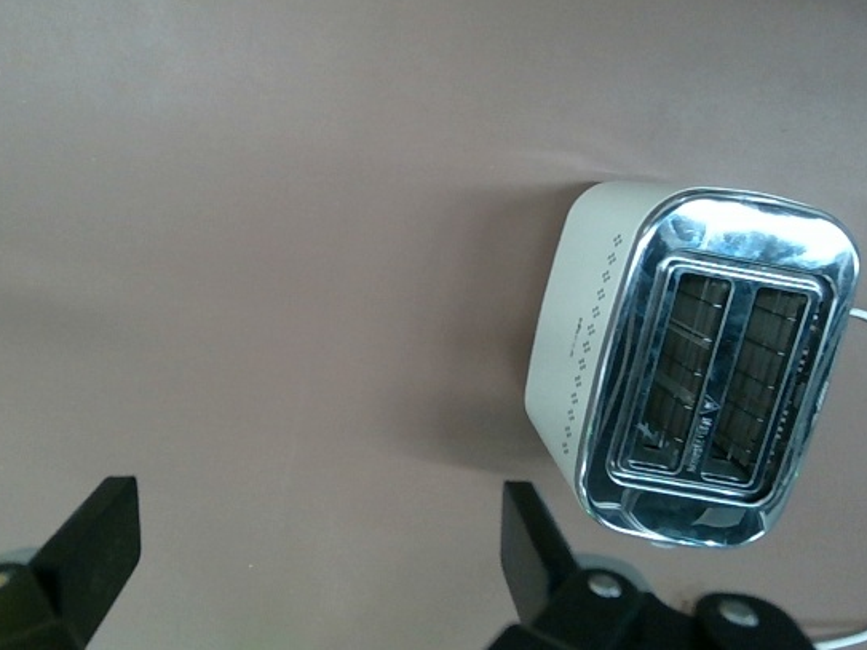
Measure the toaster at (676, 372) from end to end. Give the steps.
Real size: about 24.3 cm
Edges: (630, 533), (729, 191)
Size in pixels = sqrt((729 - 630)^2 + (533 - 191)^2) = 356 px
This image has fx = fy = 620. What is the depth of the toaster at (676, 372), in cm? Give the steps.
Distance = focal length * real size / size in pixels = 620 * 24.3 / 356 = 42.3 cm
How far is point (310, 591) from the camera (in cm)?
63.6
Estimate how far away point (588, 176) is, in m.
0.562
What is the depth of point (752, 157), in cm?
55.8
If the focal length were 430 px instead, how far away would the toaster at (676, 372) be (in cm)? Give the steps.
Distance = focal length * real size / size in pixels = 430 * 24.3 / 356 = 29.4 cm
